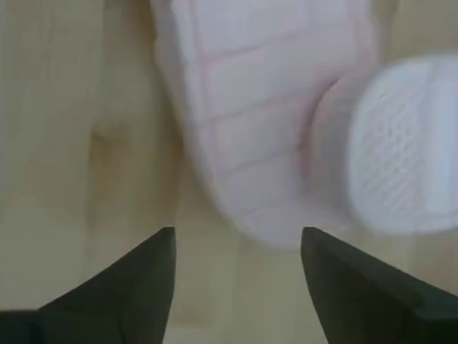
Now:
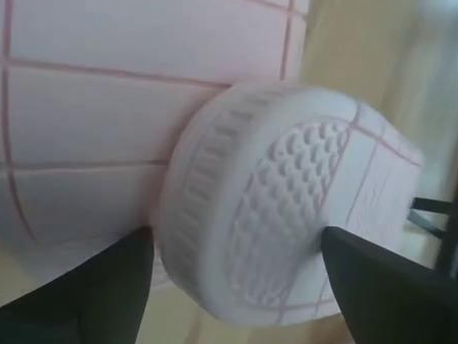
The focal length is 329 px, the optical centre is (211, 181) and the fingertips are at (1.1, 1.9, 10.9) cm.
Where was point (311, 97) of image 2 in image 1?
[389, 73]
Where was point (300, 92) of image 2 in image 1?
[379, 74]
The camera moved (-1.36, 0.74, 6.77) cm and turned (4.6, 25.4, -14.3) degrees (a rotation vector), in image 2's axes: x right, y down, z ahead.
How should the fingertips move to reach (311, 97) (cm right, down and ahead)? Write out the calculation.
Match in image 1: (389, 73)
Lens distortion: small
With the camera's turn undone = (389, 73) rotated by (-4.6, -25.4, 14.3) degrees = (242, 137)
Disparity in x = 242 - 311 = -69 px
Pixels from centre = 242 - 211 = 31 px
Depth = (focal length · move right - pixels from centre · move ahead) / disparity = (329 · (-1.36) - 31 · 6.77) / (-69) = (-447.44 - 209.87) / (-69) = -657.31 / (-69) = 9.5 cm
Right of the camera = (x - centre x) · depth / focal length = (311 - 211) · 9.5 / 329 = 2.9 cm
Down from the camera = (y - centre y) · depth / focal length = (97 - 181) · 9.5 / 329 = -2.4 cm
From the fingertips = (right, down, depth) - fingertips = (2.9, -2.4, 9.5) - (1.1, 1.9, 10.9) = (1.8, -4.3, -1.4) cm
Would the fingertips close on that exact spot? no
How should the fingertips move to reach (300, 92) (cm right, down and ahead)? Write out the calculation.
Match in image 1: (379, 74)
Lens distortion: small
With the camera's turn undone = (379, 74) rotated by (-4.6, -25.4, 14.3) degrees = (235, 135)
Disparity in x = 235 - 300 = -65 px
Pixels from centre = 235 - 211 = 24 px
Depth = (focal length · move right - pixels from centre · move ahead) / disparity = (329 · (-1.36) - 24 · 6.77) / (-65) = (-447.44 - 162.48) / (-65) = -609.92 / (-65) = 9.4 cm
Right of the camera = (x - centre x) · depth / focal length = (300 - 211) · 9.4 / 329 = 2.5 cm
Down from the camera = (y - centre y) · depth / focal length = (92 - 181) · 9.4 / 329 = -2.5 cm
From the fingertips = (right, down, depth) - fingertips = (2.5, -2.5, 9.4) - (1.1, 1.9, 10.9) = (1.4, -4.4, -1.5) cm
Would the fingertips close on that exact spot? no
